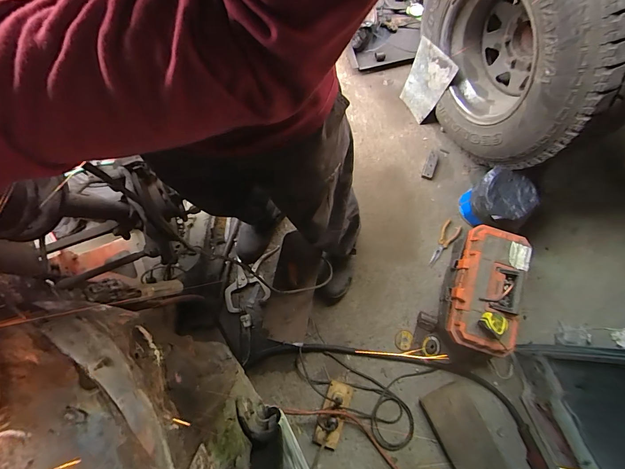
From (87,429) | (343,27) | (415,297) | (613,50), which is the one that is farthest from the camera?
(415,297)

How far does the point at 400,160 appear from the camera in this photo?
1.34 metres

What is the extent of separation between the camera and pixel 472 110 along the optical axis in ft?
3.71

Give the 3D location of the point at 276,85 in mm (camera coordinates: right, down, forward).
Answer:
(-21, -86, 190)

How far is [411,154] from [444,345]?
2.472 feet

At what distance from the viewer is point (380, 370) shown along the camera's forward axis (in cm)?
117.4

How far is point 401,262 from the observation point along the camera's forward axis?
124.4 cm

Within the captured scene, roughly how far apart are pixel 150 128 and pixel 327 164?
0.42 metres

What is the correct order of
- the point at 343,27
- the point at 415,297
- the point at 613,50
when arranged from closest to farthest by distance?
the point at 343,27, the point at 613,50, the point at 415,297

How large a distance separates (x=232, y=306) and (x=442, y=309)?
28.62 inches

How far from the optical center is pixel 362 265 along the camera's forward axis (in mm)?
1250

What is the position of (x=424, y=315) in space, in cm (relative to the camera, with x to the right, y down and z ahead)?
(40.0, 28.8, 116.4)

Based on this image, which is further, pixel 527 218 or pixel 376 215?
pixel 376 215

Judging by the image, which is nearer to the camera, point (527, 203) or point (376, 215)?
point (527, 203)

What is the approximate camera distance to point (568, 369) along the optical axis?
100.3 cm

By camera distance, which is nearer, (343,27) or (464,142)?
(343,27)

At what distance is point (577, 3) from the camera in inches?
26.32

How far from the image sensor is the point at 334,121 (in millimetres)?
525

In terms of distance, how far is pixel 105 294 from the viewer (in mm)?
377

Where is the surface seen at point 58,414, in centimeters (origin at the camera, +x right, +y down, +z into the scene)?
(-21.0, 14.9, 27.0)

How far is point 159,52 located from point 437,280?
4.045 feet

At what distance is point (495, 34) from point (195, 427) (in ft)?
4.53

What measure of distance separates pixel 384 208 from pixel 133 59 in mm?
1214
